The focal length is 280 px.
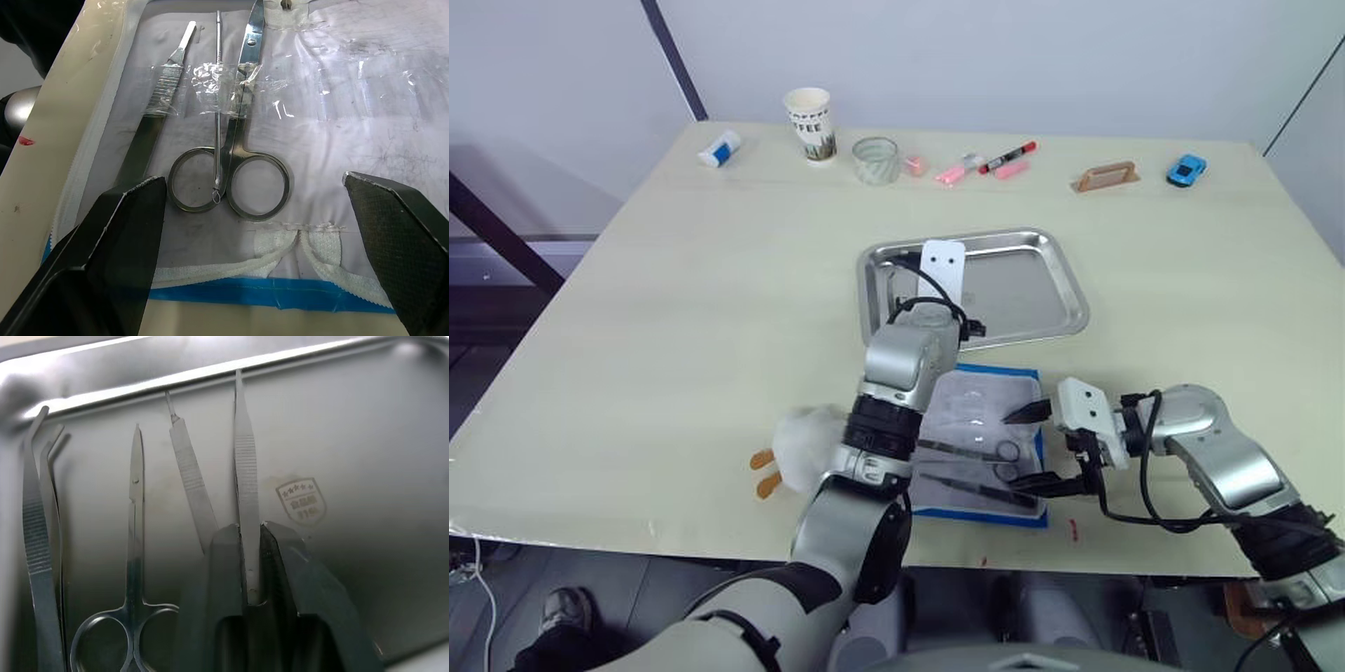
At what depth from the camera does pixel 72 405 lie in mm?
137

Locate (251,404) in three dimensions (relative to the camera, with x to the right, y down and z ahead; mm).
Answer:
(13, -50, 139)

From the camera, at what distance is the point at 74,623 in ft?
0.30

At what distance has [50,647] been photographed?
0.282 feet

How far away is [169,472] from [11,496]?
63mm

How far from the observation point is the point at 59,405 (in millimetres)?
135

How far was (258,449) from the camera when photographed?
0.409 ft

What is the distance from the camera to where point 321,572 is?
6.9cm

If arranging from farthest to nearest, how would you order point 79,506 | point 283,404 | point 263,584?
point 283,404 > point 79,506 > point 263,584

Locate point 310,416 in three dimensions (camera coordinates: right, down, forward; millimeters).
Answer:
(42, -43, 137)

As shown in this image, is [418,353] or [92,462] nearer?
[92,462]

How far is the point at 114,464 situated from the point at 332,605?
0.10 m

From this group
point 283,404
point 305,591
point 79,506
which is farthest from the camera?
point 283,404

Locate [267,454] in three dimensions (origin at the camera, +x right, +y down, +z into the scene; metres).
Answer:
(0.018, -0.022, 0.123)

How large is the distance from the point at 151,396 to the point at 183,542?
8.1 cm

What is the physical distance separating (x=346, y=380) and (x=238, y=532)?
0.12m

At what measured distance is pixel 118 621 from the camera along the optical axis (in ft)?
0.30

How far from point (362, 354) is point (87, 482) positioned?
165 millimetres

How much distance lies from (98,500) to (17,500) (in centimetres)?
3.1

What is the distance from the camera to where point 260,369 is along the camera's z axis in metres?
0.15

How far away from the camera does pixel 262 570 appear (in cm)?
8.9

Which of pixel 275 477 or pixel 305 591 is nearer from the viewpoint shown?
pixel 305 591
